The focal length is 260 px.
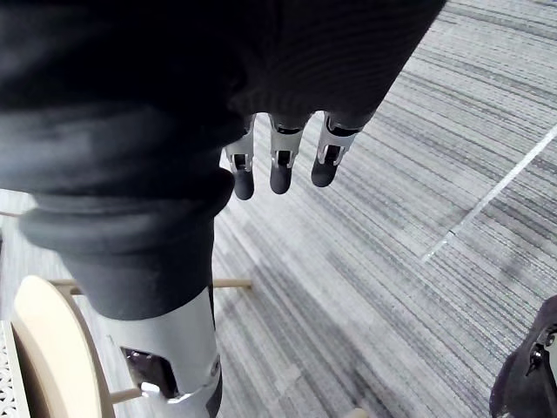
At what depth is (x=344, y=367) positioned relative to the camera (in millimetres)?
497

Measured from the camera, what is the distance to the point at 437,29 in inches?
18.63

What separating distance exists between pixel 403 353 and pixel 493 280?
0.18 metres

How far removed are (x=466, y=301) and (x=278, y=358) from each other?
0.39m

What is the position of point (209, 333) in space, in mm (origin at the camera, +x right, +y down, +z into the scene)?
(-18, 34, 78)

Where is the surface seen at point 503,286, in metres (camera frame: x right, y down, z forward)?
(0.335, 0.095, 0.372)

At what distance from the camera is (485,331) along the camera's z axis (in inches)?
14.88

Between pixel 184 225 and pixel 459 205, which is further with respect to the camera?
pixel 459 205

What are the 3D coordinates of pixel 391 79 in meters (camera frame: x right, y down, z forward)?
(0.033, -0.038, 0.072)

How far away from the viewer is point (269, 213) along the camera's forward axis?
0.68m

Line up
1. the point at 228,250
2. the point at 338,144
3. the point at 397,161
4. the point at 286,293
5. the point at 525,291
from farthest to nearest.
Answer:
the point at 228,250, the point at 286,293, the point at 397,161, the point at 525,291, the point at 338,144

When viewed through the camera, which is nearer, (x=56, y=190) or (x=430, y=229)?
(x=56, y=190)

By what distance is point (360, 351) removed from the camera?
48.2 cm

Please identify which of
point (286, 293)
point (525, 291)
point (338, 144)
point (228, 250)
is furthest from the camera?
point (228, 250)

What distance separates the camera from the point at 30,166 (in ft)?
0.14

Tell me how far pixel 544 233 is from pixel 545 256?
3.1 centimetres

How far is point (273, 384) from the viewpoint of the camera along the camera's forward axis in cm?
59.0

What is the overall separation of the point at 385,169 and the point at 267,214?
303mm

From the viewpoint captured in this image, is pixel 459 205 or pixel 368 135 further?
pixel 368 135

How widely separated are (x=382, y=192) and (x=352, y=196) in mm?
60

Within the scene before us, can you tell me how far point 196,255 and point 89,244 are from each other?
0.02m

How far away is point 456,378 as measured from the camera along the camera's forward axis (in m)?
0.39

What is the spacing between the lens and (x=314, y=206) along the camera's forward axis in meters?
0.59
